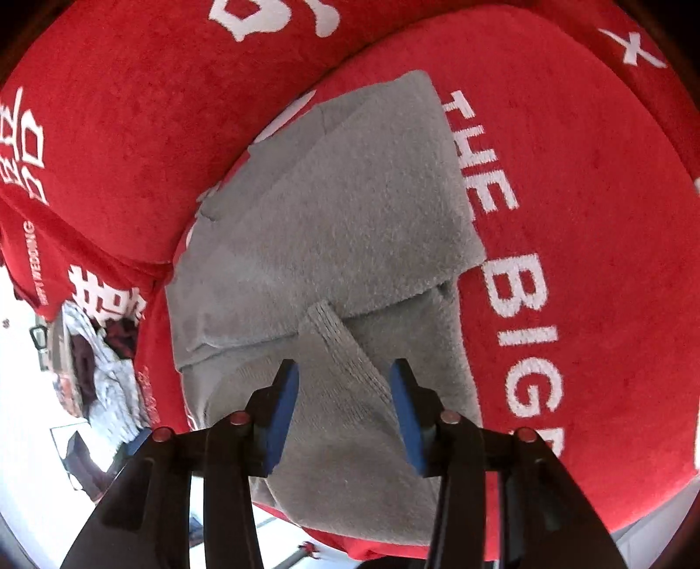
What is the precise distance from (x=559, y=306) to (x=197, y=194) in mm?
378

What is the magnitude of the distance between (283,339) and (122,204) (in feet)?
0.883

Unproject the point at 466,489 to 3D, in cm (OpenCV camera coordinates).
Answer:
(3.0, 4.6, 4.8)

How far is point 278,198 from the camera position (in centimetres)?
22.3

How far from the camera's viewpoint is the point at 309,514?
6.49 inches

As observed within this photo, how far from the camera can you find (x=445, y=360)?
131mm

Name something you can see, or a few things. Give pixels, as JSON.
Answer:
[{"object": "narrow ribbed band", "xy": [346, 346]}, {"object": "red seat cushion", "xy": [591, 210]}]

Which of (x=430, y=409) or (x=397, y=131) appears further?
(x=397, y=131)

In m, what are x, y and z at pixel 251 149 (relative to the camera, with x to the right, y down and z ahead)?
(-0.104, -0.169, 0.261)

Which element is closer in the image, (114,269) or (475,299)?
(475,299)

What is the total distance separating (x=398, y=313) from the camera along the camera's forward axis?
0.150 m

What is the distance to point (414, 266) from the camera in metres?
0.143

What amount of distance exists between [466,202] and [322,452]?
18.4 cm

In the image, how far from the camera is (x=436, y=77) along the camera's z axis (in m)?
0.139

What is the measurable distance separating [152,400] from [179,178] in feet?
2.106

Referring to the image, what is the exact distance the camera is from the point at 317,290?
0.604 feet

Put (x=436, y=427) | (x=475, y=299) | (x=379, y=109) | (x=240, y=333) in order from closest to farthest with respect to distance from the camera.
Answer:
(x=436, y=427), (x=475, y=299), (x=379, y=109), (x=240, y=333)

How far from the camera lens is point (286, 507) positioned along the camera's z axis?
175mm
